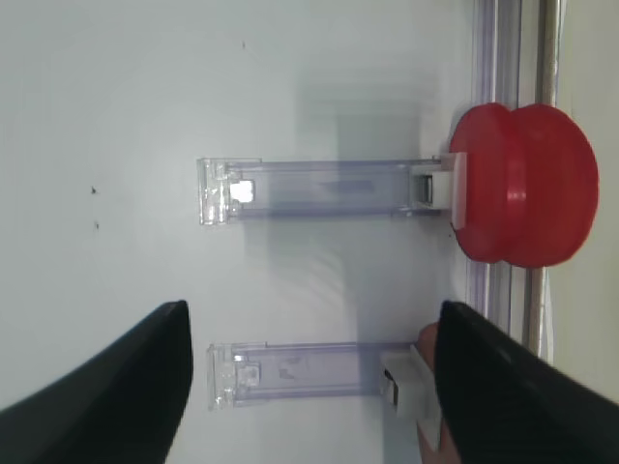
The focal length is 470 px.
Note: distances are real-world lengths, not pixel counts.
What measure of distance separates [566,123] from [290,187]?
148 mm

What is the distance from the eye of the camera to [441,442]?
24.7cm

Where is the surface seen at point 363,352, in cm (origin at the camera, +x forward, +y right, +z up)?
(30.2, 3.3, -9.0)

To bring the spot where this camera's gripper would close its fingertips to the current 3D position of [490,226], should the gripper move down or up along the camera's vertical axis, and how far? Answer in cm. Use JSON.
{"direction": "up", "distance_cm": 2.0}

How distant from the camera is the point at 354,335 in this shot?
0.300 meters

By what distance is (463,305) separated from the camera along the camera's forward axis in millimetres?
114

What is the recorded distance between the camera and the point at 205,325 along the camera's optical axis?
0.293 metres

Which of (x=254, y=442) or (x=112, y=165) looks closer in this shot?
(x=112, y=165)

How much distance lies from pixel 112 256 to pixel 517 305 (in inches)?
9.95

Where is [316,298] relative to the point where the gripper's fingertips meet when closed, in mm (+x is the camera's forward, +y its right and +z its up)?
(175, 3, -27)

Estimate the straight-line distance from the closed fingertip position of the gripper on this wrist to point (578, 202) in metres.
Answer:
0.154

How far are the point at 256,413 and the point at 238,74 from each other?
209 mm

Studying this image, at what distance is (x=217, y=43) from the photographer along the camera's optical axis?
0.274m

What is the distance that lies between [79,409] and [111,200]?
0.227 meters

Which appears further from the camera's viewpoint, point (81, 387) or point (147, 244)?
point (147, 244)

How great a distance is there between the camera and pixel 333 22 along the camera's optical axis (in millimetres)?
278

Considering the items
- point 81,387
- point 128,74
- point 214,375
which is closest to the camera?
point 81,387

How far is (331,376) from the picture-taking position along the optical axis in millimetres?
302

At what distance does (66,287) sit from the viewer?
285 millimetres

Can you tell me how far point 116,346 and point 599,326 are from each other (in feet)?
1.035

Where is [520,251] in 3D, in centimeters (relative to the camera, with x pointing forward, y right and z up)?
(23.2, 10.2, -2.0)

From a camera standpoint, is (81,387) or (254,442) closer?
(81,387)

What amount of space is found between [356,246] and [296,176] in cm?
5.7

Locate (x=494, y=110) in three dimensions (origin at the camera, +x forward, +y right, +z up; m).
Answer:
(0.225, 0.087, 0.047)

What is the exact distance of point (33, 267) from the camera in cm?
28.2

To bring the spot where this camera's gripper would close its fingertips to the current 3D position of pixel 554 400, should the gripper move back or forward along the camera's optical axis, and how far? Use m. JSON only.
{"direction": "back", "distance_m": 0.047}

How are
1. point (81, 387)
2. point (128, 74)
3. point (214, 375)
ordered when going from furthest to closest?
point (214, 375)
point (128, 74)
point (81, 387)
